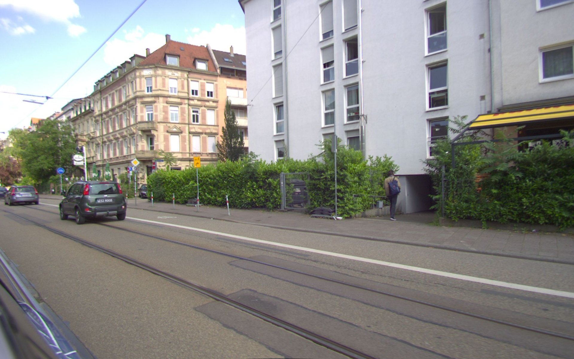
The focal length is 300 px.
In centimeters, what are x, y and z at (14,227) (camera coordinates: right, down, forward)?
(-987, 175, 1097)

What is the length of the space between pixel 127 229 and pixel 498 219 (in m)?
11.2

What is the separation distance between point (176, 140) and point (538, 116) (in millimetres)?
35926

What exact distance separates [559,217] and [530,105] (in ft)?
21.3

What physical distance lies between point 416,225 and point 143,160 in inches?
1345

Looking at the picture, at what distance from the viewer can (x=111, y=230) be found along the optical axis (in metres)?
9.61

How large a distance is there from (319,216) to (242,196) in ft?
16.5

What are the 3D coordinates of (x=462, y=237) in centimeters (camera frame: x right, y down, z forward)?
(453, 145, 752)

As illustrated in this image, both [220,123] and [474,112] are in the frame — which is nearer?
[474,112]

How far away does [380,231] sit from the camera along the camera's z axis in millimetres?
8946

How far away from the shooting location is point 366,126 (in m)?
17.1

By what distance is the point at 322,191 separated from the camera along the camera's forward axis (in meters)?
12.2

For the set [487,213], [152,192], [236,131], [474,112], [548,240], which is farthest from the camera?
[236,131]

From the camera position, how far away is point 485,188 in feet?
28.0

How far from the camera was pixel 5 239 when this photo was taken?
8.50 meters

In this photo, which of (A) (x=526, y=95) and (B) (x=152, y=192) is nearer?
(A) (x=526, y=95)

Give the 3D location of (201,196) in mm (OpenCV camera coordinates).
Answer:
(-4895, 1041, 17919)

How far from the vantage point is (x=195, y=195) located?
17962 millimetres

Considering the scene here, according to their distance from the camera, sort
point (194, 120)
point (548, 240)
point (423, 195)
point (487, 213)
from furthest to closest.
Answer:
point (194, 120) → point (423, 195) → point (487, 213) → point (548, 240)

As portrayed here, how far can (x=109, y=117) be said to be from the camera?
144 feet

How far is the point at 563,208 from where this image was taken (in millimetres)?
7360

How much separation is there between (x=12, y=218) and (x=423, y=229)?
1798cm

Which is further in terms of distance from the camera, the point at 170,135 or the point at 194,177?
the point at 170,135
